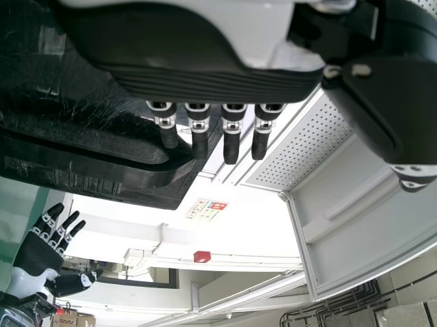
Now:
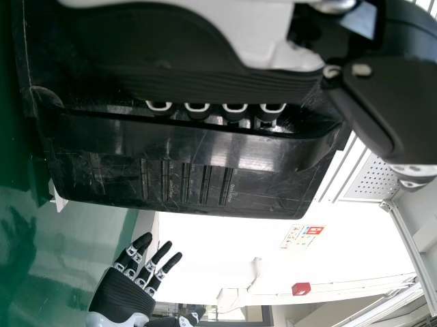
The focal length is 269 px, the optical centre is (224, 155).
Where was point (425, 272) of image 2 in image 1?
[309, 262]
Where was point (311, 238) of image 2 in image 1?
[214, 212]
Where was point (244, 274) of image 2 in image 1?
[151, 238]
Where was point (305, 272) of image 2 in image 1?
[207, 242]
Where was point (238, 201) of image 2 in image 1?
[125, 193]
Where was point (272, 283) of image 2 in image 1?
[175, 248]
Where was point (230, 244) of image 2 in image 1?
[139, 208]
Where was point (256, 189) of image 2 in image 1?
[137, 188]
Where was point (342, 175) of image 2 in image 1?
[246, 163]
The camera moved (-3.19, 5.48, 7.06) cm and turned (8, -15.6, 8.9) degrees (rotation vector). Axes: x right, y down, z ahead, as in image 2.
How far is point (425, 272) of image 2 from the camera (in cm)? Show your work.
Same point in image 1: (309, 262)
Lens distortion: too large to triangulate
Estimated depth ≈ 56.0 cm
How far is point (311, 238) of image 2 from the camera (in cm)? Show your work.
Same point in image 1: (214, 212)
Lens distortion: too large to triangulate
Estimated depth ≈ 97.5 cm
